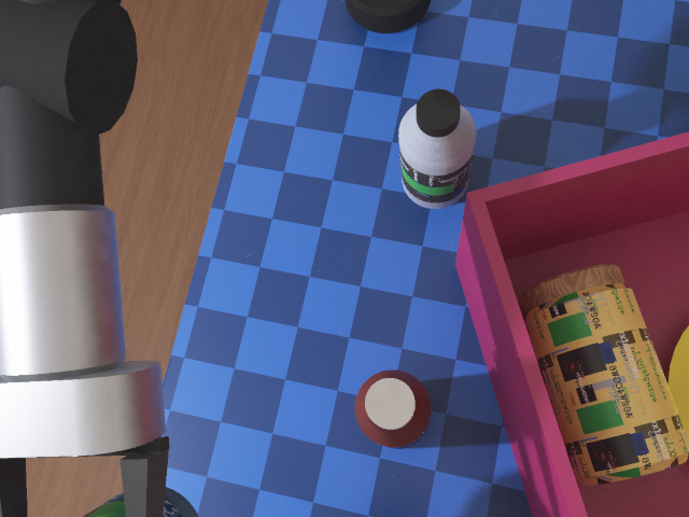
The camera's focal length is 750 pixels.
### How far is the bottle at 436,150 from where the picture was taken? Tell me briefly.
Its depth is about 525 mm.

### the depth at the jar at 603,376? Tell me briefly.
495 mm, roughly.

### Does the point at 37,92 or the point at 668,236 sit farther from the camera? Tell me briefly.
My answer is the point at 668,236.

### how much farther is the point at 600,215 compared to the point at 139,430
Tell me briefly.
Around 228 mm, I think.

